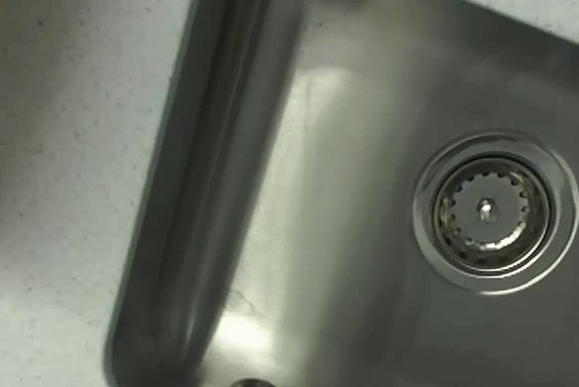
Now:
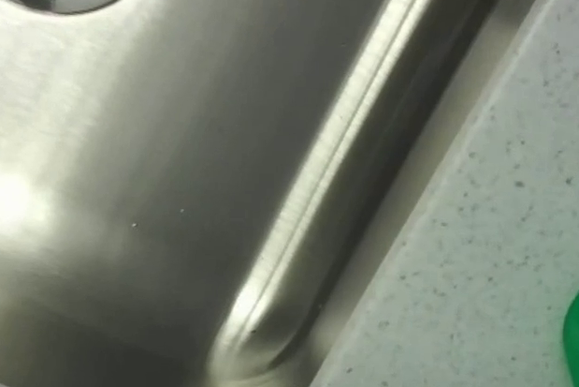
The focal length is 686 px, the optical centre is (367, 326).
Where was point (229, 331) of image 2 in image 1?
out of view
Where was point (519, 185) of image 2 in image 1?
out of view
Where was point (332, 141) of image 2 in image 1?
out of view
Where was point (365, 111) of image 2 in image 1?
out of view
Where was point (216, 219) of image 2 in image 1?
out of view
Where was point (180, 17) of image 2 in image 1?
out of view
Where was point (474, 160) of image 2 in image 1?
out of view
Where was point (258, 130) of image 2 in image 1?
out of view
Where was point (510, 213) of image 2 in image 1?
out of view
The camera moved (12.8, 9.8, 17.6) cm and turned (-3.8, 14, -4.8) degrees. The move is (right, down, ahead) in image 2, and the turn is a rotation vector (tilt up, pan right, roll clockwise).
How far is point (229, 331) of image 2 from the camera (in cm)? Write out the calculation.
Same point in image 1: out of view, so can't triangulate
Estimated depth ~ 38.0 cm
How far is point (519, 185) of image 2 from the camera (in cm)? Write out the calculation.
Same point in image 1: out of view, so can't triangulate
Estimated depth ~ 23.2 cm
